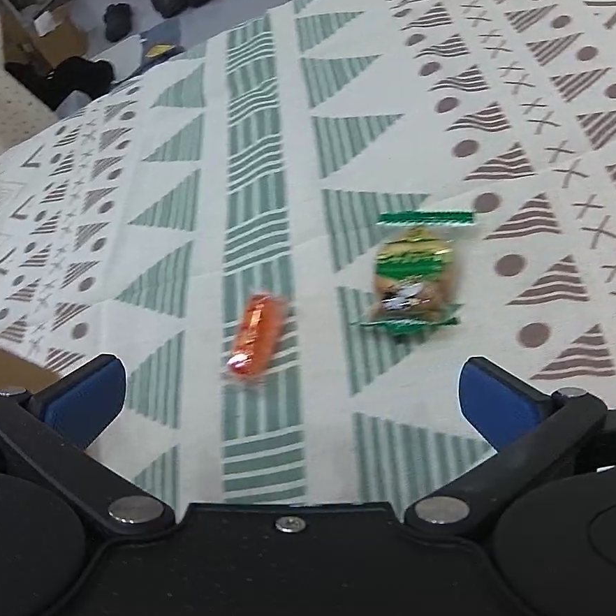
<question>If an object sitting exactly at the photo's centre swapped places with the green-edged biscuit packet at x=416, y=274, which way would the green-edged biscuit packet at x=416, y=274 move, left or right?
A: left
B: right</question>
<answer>A</answer>
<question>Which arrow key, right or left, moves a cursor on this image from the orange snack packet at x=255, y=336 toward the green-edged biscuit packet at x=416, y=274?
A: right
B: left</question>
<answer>A</answer>
